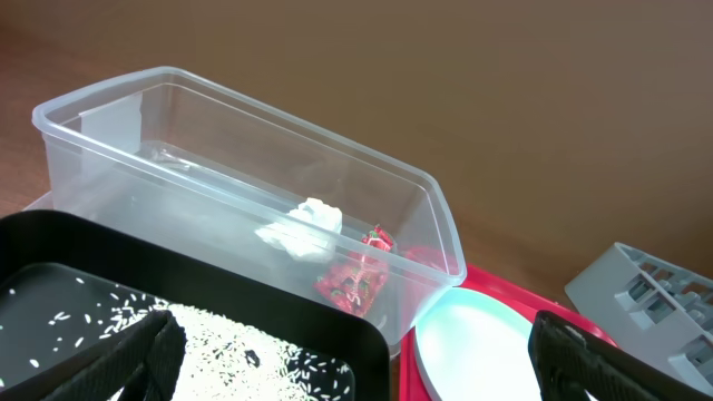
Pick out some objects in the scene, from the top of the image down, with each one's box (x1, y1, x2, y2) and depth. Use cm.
1. clear plastic container: [32, 67, 467, 345], 40.4 cm
2. crumpled white tissue: [255, 198, 342, 263], 24.9 cm
3. black tray: [0, 211, 390, 400], 25.5 cm
4. red candy wrapper: [314, 226, 394, 317], 26.9 cm
5. red tray: [399, 264, 616, 401], 46.7 cm
6. white plate: [414, 288, 541, 401], 35.9 cm

